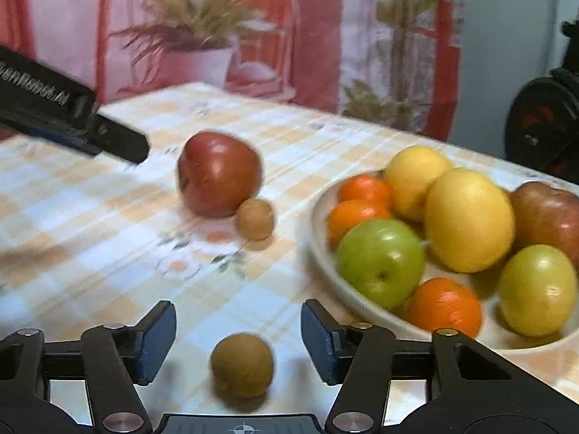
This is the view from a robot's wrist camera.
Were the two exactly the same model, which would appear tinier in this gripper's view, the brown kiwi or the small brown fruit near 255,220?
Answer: The small brown fruit.
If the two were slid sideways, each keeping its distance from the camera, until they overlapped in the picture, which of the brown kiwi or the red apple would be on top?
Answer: The brown kiwi.
